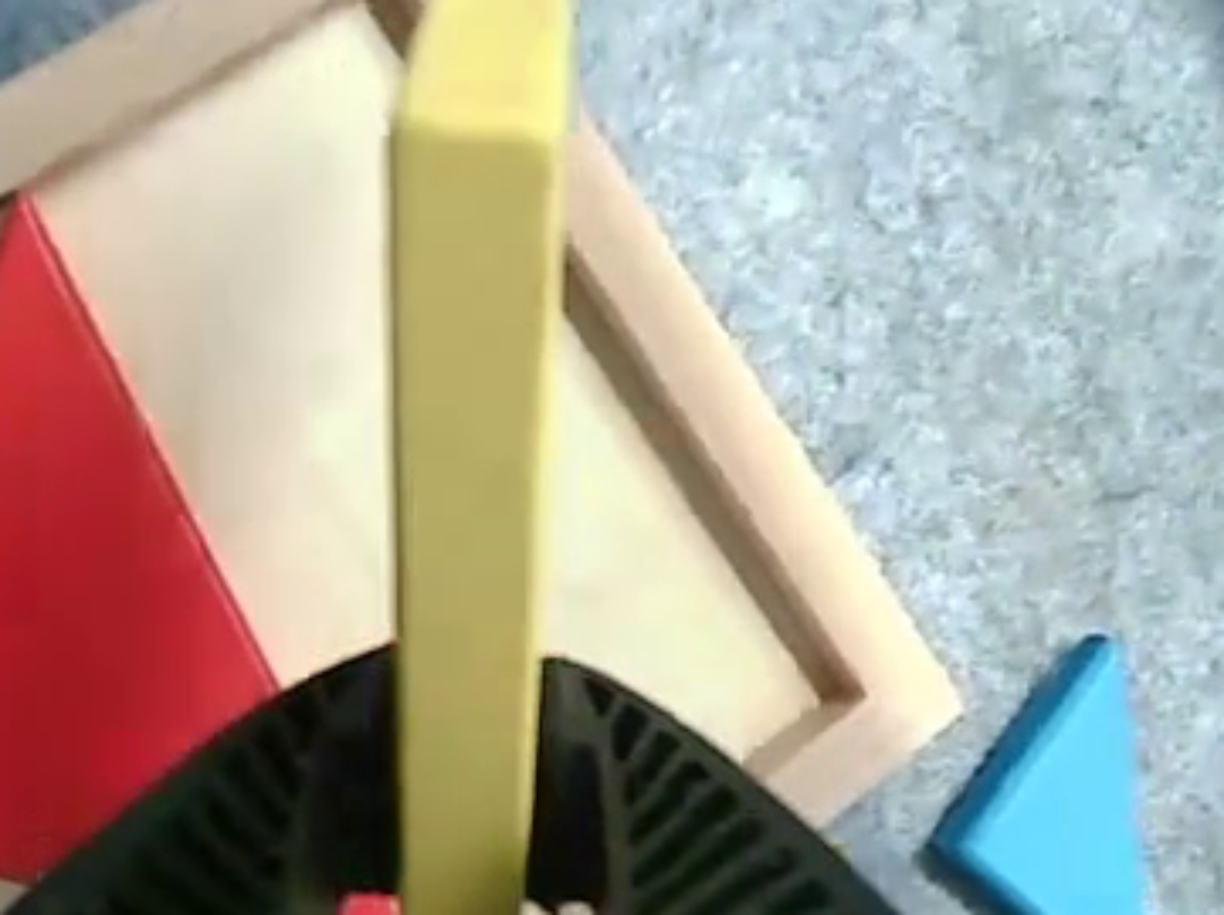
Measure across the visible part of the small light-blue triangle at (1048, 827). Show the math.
Actual span: about 2.7 cm
Opposite edges: (928, 841), (1137, 818)
Apparent span = sqrt((1137 - 928)^2 + (841 - 818)^2) = 210 px
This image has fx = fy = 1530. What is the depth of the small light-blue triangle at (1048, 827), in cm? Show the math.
Depth = focal length * actual span / apparent span = 1530 * 2.7 / 210 = 19.7 cm
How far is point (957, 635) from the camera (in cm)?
19.8
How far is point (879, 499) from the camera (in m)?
0.20
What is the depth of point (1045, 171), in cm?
20.2
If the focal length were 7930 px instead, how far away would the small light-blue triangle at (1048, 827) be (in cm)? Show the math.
Depth = focal length * actual span / apparent span = 7930 * 2.7 / 210 = 102.0 cm
